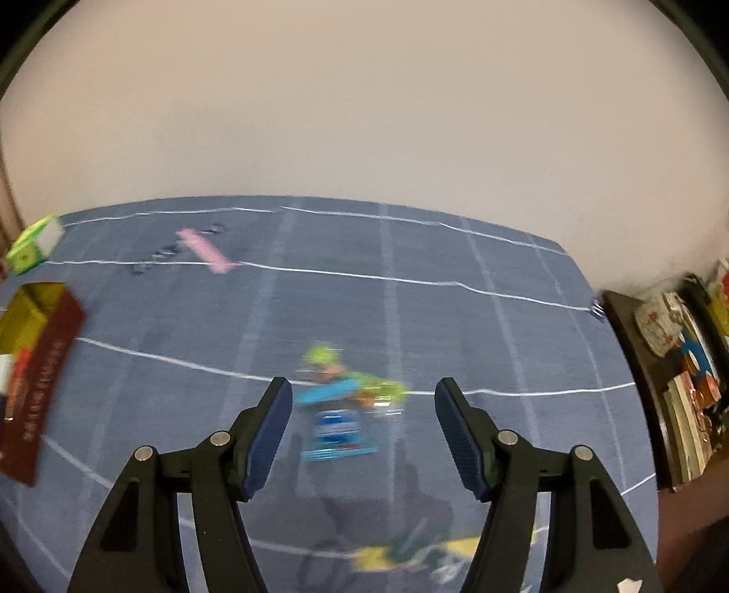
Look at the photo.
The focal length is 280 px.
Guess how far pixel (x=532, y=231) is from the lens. 40.9 centimetres
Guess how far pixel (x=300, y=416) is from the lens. 19.2 centimetres
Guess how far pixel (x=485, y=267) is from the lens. 33.0 centimetres
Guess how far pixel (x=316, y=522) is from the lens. 14.3 centimetres
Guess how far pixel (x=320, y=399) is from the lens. 18.6 centimetres
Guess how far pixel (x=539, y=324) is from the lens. 27.8 centimetres
